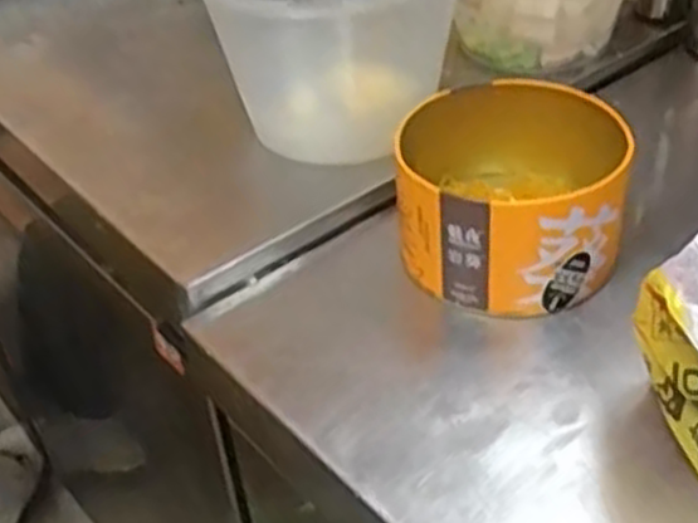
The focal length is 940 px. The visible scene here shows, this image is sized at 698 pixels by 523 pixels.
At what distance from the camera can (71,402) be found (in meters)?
1.430

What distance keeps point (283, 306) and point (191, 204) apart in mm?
80

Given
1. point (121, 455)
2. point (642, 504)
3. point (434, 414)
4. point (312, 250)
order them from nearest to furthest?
point (642, 504)
point (434, 414)
point (312, 250)
point (121, 455)

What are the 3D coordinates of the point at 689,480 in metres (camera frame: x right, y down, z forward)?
(0.142, 0.092, 0.386)

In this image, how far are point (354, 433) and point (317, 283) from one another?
0.111m

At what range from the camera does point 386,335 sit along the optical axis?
47.4 cm

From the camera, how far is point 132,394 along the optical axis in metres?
1.347

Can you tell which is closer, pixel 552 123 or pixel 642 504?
pixel 642 504

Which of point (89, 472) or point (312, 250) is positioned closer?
point (312, 250)

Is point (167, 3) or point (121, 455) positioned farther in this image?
point (121, 455)

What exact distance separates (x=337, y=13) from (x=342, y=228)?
0.406ft

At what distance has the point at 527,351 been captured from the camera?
0.454 m

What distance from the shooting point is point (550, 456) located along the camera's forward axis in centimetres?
40.5

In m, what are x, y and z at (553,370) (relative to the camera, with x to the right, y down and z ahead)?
(0.098, 0.052, 0.444)

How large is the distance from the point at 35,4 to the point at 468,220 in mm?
546

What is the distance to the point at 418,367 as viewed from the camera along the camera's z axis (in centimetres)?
45.2

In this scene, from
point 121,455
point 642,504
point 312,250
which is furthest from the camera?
point 121,455

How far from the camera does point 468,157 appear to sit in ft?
1.808

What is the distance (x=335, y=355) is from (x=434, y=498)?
3.89 inches

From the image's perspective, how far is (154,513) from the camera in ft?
4.264

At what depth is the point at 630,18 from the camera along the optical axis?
28.25 inches

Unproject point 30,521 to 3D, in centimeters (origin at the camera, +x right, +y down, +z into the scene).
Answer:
(-45.0, 36.8, 135.4)

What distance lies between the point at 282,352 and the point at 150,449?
92.5 cm
